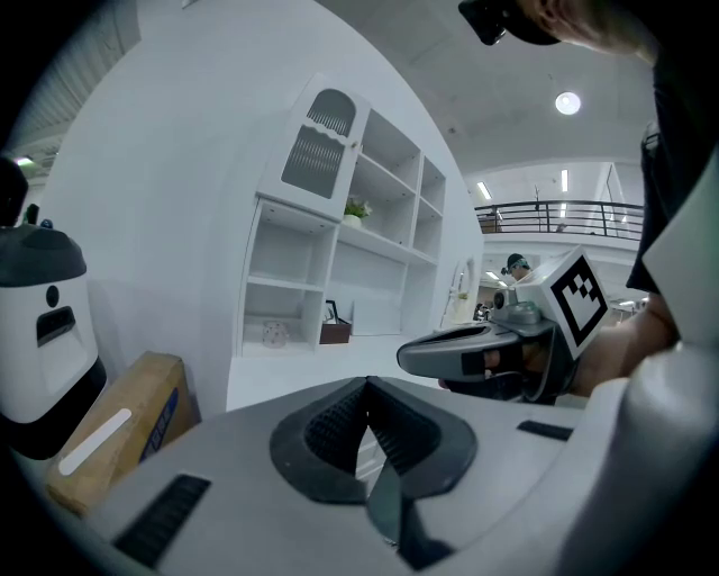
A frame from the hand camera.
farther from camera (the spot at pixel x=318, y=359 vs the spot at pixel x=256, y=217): The spot at pixel x=318, y=359.
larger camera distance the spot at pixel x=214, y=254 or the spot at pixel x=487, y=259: The spot at pixel x=487, y=259.
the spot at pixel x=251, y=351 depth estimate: 20 inches.
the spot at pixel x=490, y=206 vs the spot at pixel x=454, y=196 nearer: The spot at pixel x=454, y=196.
